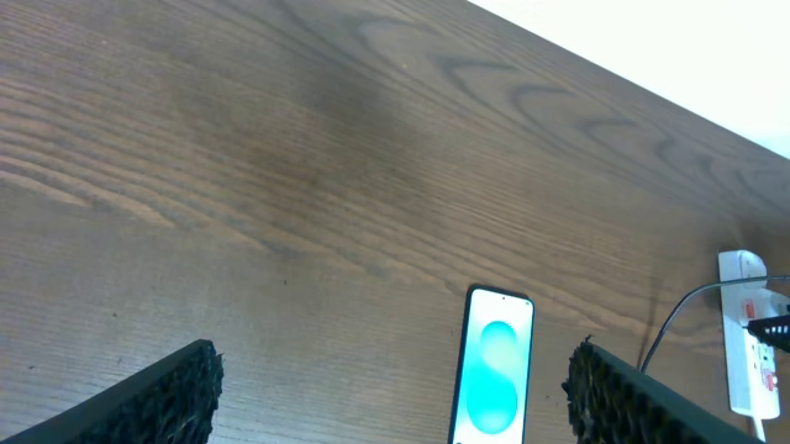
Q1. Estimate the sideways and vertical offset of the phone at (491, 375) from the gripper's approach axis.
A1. Move 8.9 centimetres to the right and 22.6 centimetres down.

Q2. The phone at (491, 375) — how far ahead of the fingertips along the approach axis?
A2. 20.7 centimetres.

